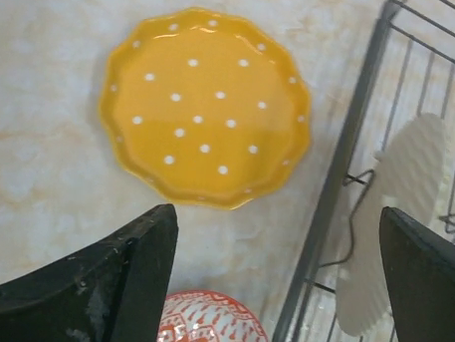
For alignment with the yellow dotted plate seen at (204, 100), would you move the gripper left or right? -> Left.
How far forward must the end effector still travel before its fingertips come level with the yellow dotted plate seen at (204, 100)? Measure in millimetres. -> 227mm.
